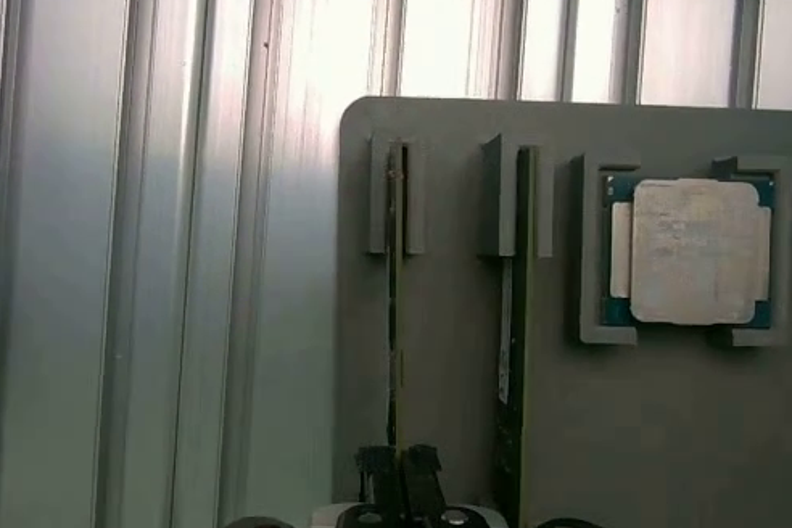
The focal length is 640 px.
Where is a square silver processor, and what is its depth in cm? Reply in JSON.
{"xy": [696, 271], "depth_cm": 18.8}
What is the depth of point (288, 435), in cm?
20.4
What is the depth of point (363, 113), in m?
0.201
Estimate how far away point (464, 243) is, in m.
0.200
